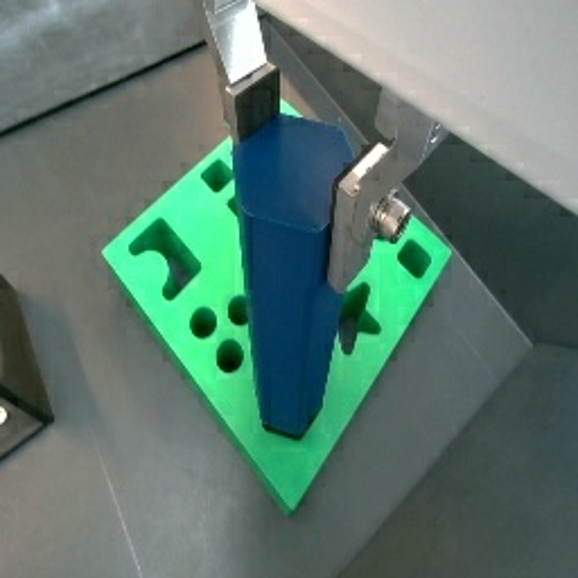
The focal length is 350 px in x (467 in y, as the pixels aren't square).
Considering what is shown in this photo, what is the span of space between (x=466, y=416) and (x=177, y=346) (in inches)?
10.37

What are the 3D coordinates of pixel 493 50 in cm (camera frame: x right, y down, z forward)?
(3.7, -3.2, 6.2)

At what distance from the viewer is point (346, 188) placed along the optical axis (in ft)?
0.340

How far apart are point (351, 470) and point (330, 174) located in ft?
0.757

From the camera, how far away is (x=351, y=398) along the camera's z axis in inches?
10.77

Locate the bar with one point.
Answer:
(290,296)

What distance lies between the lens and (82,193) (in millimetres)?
396

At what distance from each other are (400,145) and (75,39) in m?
0.493

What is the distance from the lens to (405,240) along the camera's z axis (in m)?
0.336

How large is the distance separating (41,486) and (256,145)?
0.286 m

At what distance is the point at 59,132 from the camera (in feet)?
1.408

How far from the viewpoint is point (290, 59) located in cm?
50.7

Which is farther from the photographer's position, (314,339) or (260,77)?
(314,339)

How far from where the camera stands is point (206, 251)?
0.316 metres

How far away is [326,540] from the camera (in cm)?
28.0

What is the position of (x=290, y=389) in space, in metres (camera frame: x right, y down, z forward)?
(0.004, 0.040, 0.185)

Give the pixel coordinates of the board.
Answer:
(416,260)

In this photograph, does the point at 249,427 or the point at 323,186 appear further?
the point at 249,427

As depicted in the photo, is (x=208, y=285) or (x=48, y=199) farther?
(x=48, y=199)
